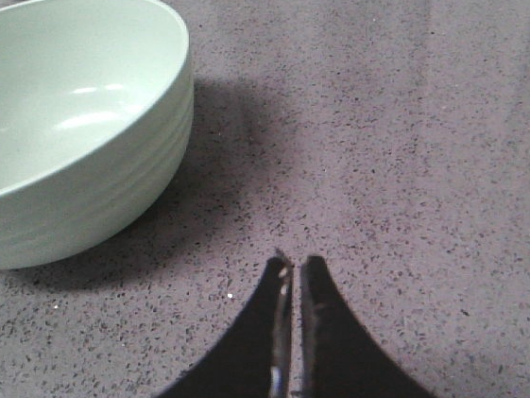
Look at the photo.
Question: The bowl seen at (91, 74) - up or down from the gripper's centerline in the wrist image?
Answer: up

Question: Which way is the bowl, left or right of the gripper jaws?
Answer: left

Question: Robot, how far forward along the gripper's pointing direction is the bowl from your fingertips in millimeters? Leave out the unit.
Answer: 242

